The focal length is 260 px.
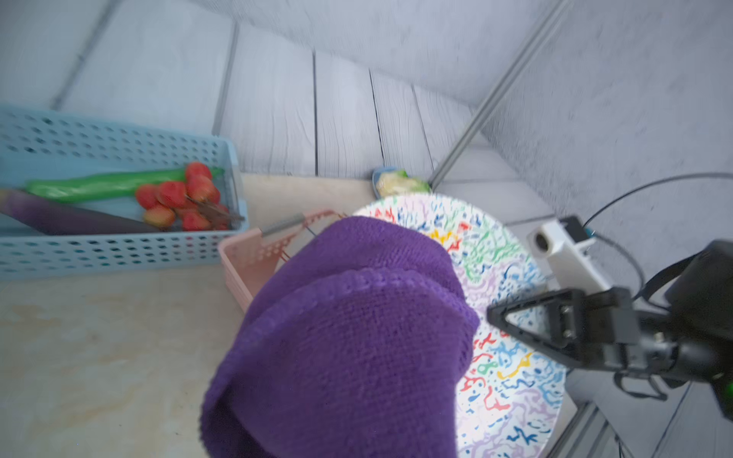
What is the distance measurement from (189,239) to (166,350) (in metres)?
0.131

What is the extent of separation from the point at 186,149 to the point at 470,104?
70.9 centimetres

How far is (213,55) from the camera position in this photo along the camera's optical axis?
0.407 m

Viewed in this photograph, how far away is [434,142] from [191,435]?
0.820 metres

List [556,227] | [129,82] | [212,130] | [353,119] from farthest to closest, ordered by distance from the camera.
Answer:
[353,119] > [212,130] > [129,82] > [556,227]

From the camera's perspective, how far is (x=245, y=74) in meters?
0.448

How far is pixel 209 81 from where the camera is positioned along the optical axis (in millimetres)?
423

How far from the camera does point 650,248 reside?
20.57 inches

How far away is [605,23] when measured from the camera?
53.3 centimetres

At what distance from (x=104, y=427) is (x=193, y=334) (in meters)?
0.105

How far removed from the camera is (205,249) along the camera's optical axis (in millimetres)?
363

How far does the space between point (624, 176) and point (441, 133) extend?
44.2cm

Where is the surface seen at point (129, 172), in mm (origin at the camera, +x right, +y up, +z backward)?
(-375, 95, -393)

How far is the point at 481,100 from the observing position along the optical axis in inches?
28.93

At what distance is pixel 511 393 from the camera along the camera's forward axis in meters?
0.256

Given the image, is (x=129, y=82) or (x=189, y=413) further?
(x=129, y=82)

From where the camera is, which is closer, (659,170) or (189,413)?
(189,413)

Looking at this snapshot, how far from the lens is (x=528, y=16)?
1.888ft

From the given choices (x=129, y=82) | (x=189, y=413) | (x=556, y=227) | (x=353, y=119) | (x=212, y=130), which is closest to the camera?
(x=556, y=227)

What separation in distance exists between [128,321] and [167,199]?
0.158 meters

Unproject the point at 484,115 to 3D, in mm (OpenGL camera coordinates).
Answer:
(320, 332, -734)

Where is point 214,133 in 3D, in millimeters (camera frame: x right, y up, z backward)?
(-291, 181, -470)
